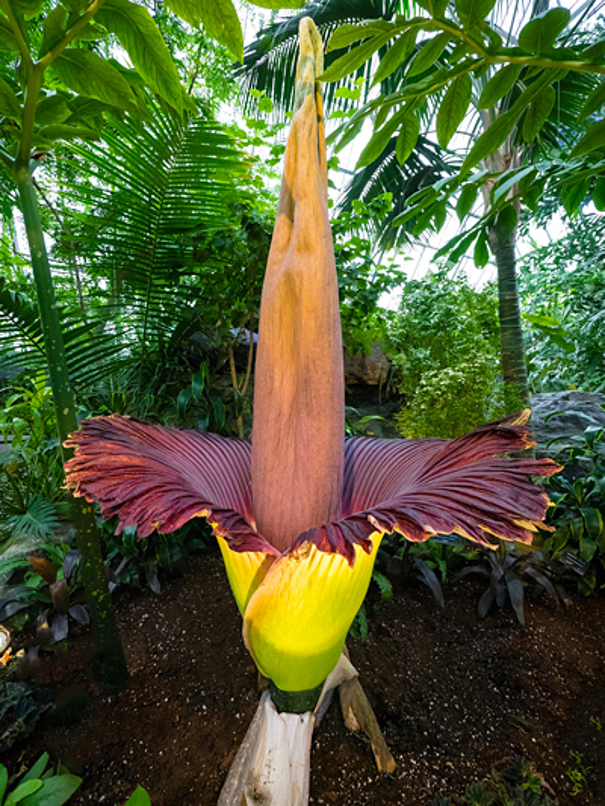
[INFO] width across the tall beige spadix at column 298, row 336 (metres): 0.182
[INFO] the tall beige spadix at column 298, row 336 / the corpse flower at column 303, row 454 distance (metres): 0.280
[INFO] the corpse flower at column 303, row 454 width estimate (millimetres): 1101
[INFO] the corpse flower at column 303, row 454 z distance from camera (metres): 1.194
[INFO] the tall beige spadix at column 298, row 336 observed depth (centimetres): 115.2
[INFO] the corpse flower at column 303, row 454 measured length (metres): 1.575
